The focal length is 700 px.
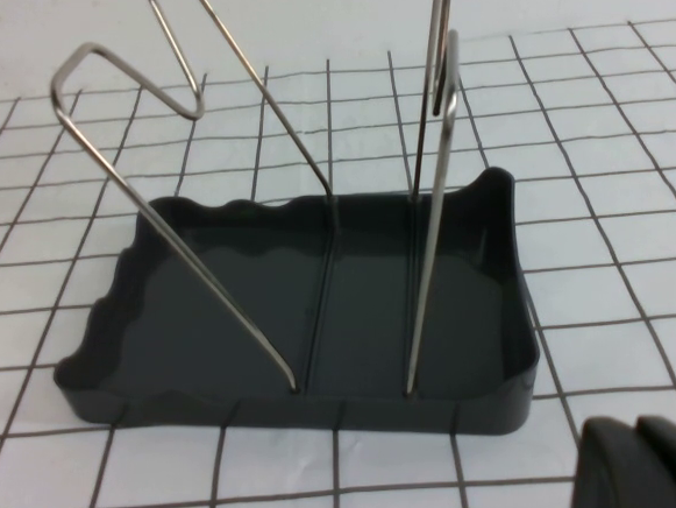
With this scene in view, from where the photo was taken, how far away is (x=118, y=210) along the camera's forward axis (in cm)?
44.4

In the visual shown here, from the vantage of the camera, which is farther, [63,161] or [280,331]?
[63,161]

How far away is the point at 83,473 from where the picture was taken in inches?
11.67

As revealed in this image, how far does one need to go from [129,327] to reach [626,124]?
0.348 meters

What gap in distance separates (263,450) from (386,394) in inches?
2.38

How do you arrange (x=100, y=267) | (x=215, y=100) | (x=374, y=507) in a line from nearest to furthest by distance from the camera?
(x=374, y=507) → (x=100, y=267) → (x=215, y=100)

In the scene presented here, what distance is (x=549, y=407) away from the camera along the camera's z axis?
30.8 centimetres

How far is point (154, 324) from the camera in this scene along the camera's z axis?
1.187 feet

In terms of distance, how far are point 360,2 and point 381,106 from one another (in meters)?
0.090

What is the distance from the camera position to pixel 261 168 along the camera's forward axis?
47.1 centimetres

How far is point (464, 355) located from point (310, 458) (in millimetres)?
90

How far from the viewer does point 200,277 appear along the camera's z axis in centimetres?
38.5

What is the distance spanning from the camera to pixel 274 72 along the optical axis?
0.569 m

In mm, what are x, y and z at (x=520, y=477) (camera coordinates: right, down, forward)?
(74, 90, 283)

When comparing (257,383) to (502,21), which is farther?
(502,21)

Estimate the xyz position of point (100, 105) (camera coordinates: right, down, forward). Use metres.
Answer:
(-0.180, -0.112, 0.546)

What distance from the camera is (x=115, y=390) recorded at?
0.330 m

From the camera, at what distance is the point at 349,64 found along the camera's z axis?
57.1 centimetres

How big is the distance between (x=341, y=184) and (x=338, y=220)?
1.86 inches

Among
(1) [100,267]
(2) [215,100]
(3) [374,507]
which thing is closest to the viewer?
(3) [374,507]

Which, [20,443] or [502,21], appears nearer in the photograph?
[20,443]

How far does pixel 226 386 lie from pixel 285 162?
192mm

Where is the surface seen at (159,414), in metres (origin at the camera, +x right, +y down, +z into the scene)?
(-0.077, 0.070, 0.307)
